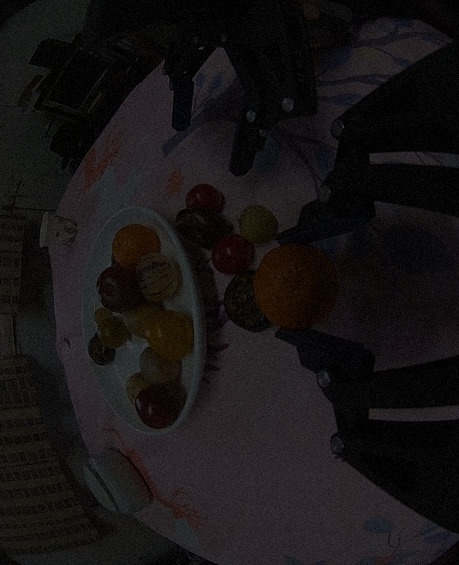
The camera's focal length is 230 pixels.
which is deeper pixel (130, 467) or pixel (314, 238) Pixel (130, 467)
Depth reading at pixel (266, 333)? 16.4 cm
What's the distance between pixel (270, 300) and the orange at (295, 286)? 1.4 cm
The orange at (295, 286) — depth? 10.0 cm
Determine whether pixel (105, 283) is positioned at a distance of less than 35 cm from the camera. Yes
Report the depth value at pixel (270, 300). 10.7 cm
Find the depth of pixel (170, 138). 24.2 cm
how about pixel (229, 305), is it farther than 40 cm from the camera No
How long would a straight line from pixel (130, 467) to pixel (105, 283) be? 34.1 cm
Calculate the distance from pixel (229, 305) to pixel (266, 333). 3.5 cm
